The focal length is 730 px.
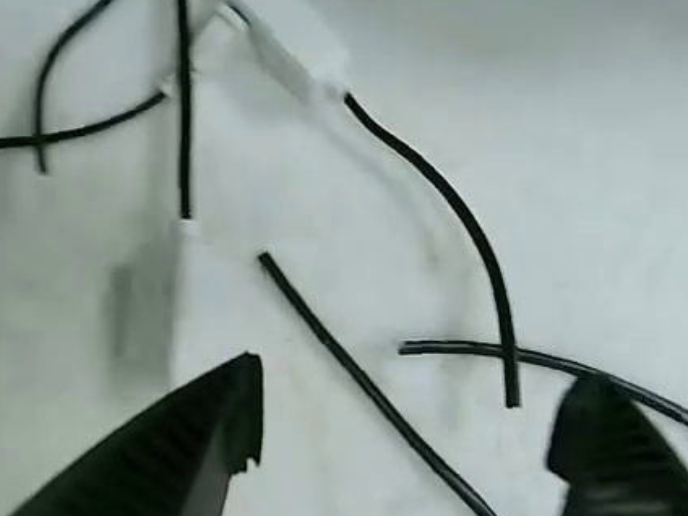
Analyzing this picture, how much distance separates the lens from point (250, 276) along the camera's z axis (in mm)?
258

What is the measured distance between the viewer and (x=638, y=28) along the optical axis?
11.51 inches

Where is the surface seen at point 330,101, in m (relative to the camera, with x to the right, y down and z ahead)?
(-0.005, -0.058, 0.275)

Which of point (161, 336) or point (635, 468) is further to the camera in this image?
point (161, 336)

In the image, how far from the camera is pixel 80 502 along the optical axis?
86 millimetres

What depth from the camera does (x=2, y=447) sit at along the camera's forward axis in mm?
238

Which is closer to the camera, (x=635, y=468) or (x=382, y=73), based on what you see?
(x=635, y=468)

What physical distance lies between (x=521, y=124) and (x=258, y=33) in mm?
104

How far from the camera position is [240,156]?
26.7 centimetres

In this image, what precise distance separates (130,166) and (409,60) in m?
0.112

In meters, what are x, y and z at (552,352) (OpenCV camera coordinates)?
(0.072, 0.033, 0.263)

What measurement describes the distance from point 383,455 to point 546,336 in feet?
0.230

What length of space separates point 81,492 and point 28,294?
0.181m

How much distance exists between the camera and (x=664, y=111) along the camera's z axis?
286 mm

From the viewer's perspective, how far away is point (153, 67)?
272mm

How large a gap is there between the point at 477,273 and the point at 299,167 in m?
0.074

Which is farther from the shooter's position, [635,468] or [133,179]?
[133,179]

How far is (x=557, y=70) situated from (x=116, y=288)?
18.2cm

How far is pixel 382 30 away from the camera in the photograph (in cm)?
28.3

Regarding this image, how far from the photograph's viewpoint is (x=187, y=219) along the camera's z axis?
26.0 centimetres

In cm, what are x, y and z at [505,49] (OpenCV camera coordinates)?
(6.1, -7.9, 28.6)
